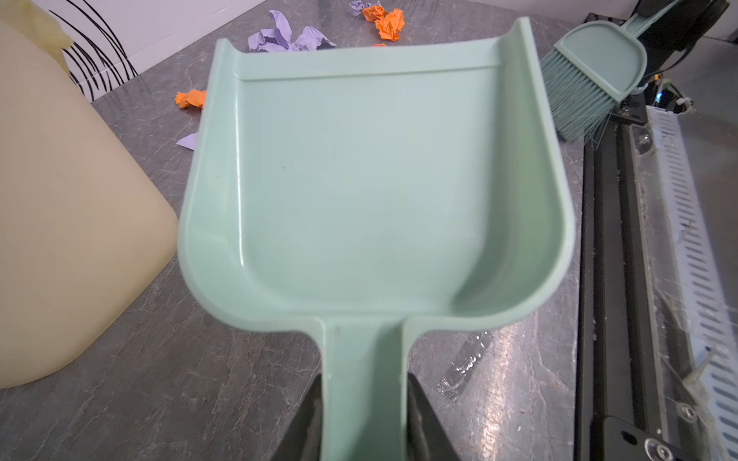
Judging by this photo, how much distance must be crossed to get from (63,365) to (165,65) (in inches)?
18.38

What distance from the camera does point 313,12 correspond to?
0.601 metres

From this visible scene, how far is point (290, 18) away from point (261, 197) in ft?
2.076

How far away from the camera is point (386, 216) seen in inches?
4.70

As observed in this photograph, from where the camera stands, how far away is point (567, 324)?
0.250 meters

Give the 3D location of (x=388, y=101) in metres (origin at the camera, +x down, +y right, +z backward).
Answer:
(-0.058, 0.010, -0.128)

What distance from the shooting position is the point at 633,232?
30.5 cm

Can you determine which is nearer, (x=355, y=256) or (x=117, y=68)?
(x=355, y=256)

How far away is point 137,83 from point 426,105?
0.545 m

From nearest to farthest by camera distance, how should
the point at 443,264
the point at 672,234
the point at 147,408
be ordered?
the point at 443,264 < the point at 147,408 < the point at 672,234

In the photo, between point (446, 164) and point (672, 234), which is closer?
point (446, 164)

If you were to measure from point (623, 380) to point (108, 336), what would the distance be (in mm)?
451

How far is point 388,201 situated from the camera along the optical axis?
12.0cm

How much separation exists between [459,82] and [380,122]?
0.041 meters

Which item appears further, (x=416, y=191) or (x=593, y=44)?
(x=593, y=44)

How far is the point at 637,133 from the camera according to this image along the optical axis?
39.5 centimetres

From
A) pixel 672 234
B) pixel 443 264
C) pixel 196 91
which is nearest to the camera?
pixel 443 264

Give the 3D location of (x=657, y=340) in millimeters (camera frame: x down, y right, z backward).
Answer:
(93, 262, -239)

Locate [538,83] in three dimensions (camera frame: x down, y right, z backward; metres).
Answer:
(-0.056, 0.069, -0.109)

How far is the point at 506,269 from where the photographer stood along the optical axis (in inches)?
4.23

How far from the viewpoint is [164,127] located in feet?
1.249

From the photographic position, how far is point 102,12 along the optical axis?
0.425 metres

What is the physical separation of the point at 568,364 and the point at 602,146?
1.042 ft
